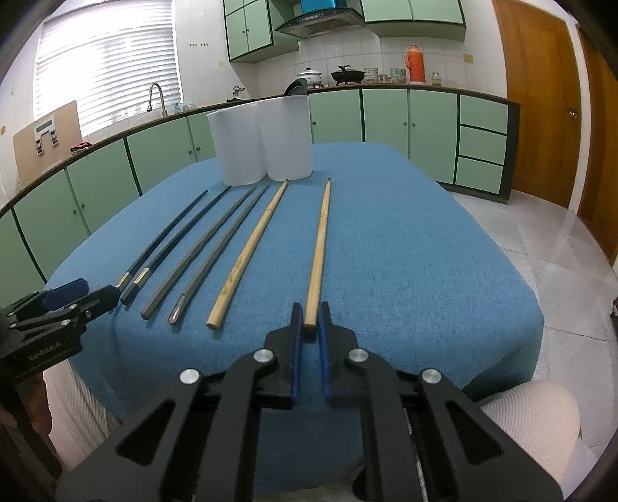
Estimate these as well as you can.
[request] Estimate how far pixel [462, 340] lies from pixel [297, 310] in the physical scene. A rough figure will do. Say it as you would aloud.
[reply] Ninety millimetres
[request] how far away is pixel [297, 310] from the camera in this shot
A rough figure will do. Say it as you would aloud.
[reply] One hundred nineteen millimetres
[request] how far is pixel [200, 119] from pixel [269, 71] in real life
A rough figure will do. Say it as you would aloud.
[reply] One thousand four hundred millimetres
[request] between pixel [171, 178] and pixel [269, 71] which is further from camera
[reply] Pixel [269, 71]
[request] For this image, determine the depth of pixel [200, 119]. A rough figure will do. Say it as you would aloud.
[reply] One thousand three hundred seventy-three millimetres
